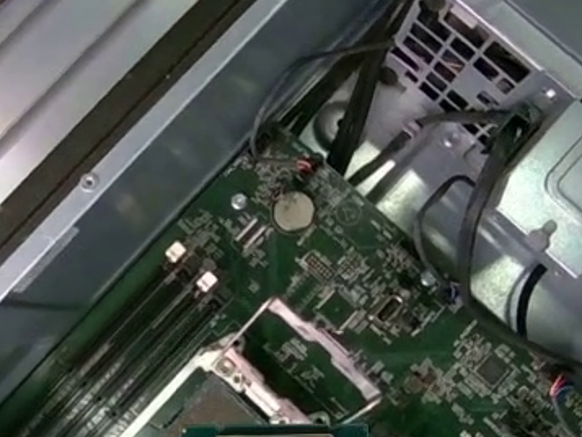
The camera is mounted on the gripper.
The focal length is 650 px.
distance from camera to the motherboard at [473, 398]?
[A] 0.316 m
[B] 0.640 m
[A] 0.316 m
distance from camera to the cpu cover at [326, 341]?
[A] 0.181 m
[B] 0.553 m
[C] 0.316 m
[C] 0.316 m
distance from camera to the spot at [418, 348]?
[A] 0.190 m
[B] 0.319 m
[B] 0.319 m
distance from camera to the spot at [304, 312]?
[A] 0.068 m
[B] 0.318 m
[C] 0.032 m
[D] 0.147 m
[B] 0.318 m
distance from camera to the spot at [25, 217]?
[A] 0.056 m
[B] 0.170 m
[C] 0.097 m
[B] 0.170 m
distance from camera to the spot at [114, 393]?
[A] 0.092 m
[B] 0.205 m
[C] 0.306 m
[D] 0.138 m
[C] 0.306 m
